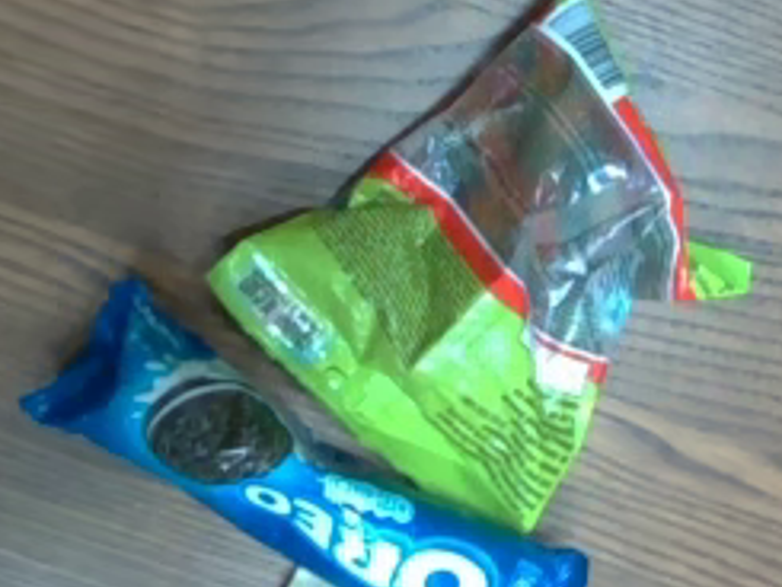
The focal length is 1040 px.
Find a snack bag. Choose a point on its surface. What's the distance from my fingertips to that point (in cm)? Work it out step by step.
Where the fingertips would meet: at (357, 529), depth: about 9.5 cm
Snack bag: at (438, 298), depth: about 34.5 cm
Forward = object depth - fingertip depth = 34.5 - 9.5 = 25.0 cm
Right of the fingertips: about 2.4 cm
Down from the fingertips: about 1.1 cm
Straight-line distance = sqrt(forward^2 + right^2 + down^2) = sqrt(25.0^2 + 2.4^2 + 1.1^2) = 25.1 cm
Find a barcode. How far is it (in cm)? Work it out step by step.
Pixel: (572, 20)
Opposite edges: (559, 6), (625, 80)
Size in pixels = sqrt((625 - 559)^2 + (80 - 6)^2) = 99 px
Actual size: about 3.4 cm
Depth = focal length * actual size / size in pixels = 1040 * 3.4 / 99 = 35.7 cm
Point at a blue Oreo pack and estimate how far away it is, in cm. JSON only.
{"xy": [467, 585], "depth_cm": 34.2}
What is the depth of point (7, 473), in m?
0.37
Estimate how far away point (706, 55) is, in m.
0.39
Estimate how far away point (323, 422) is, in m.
0.38
